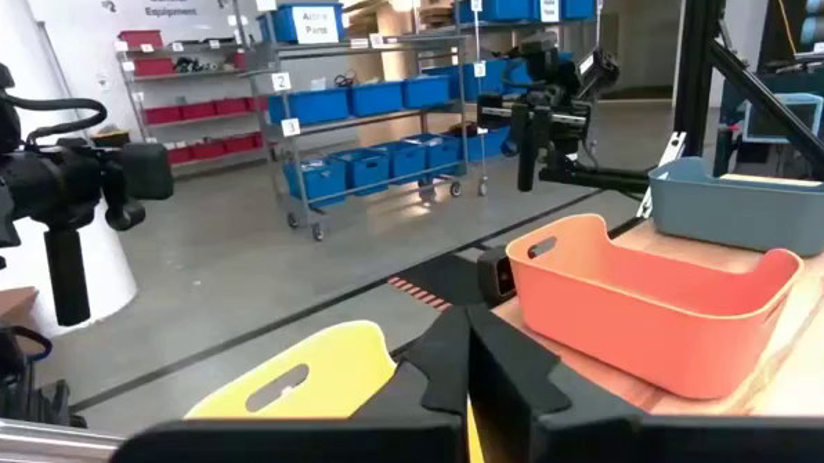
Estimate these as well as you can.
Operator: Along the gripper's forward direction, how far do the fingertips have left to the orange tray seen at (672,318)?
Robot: 15.6 cm.
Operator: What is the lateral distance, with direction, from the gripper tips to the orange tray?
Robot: Right: 15.0 cm.
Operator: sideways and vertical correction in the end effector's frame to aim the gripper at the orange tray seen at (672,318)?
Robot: Right: 15.0 cm, down: 8.9 cm.
